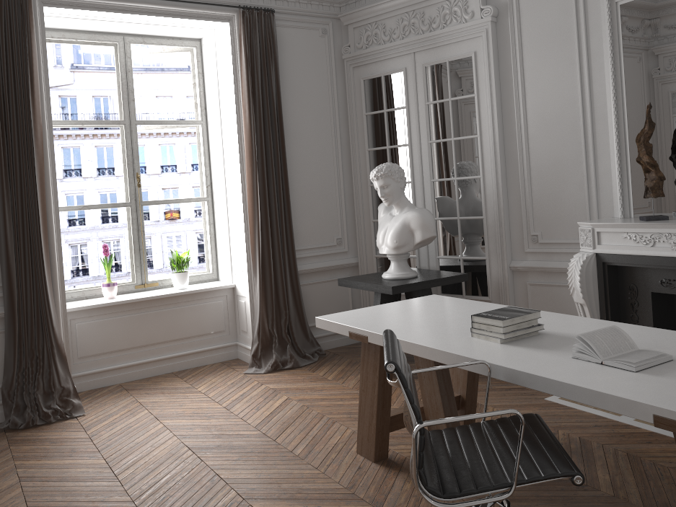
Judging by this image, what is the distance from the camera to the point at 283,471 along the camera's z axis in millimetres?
3507

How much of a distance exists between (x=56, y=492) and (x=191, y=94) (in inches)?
249

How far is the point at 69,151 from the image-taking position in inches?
319

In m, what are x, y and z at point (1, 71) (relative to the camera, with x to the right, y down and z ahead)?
(-2.41, -1.30, 4.50)

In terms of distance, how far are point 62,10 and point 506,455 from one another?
460 cm

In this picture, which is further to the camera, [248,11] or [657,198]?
[248,11]

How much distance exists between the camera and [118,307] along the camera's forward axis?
542 centimetres

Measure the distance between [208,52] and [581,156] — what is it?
136 inches

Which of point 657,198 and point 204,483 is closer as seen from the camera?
point 204,483

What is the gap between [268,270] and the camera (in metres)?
5.57

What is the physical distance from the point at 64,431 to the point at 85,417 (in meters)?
0.25

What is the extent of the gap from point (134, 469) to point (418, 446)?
88.1 inches

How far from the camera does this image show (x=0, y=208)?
4515mm

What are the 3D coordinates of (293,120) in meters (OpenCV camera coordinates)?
(-0.41, -1.23, 5.80)

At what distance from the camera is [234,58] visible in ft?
17.9

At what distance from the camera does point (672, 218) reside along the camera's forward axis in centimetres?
408

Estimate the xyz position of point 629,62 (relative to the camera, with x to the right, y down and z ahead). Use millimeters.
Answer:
(1981, -1296, 4217)

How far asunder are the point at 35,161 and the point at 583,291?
393 cm

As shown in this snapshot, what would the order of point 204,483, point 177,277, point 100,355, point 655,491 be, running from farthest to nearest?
point 177,277 → point 100,355 → point 204,483 → point 655,491

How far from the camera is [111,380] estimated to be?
5403 millimetres

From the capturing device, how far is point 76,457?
12.9ft

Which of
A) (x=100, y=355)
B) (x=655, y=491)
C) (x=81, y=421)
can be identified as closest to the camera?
(x=655, y=491)

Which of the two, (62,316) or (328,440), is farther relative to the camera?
(62,316)
